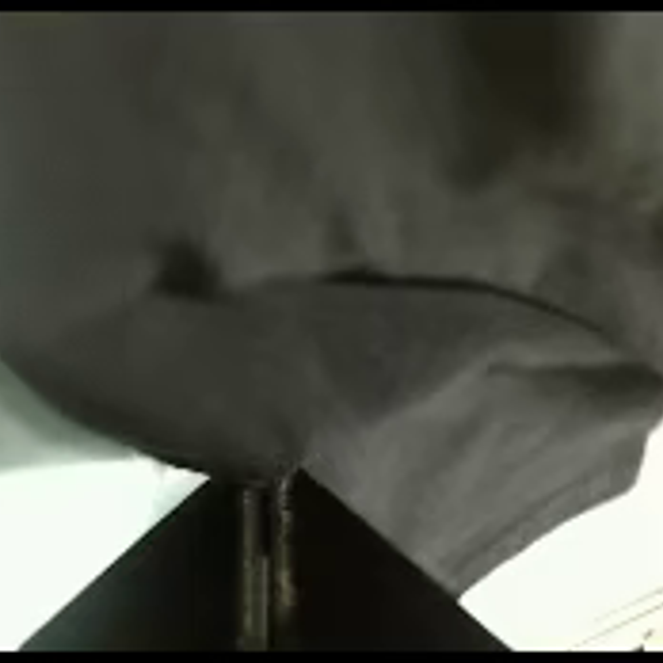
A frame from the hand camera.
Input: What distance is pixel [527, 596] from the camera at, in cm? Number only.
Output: 36.3
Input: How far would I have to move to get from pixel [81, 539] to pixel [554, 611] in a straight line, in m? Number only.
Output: 0.284
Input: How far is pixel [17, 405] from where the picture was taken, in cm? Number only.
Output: 13.8
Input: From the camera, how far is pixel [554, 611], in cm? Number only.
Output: 39.9
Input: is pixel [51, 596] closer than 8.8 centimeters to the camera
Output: No
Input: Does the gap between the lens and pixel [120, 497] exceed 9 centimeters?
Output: Yes
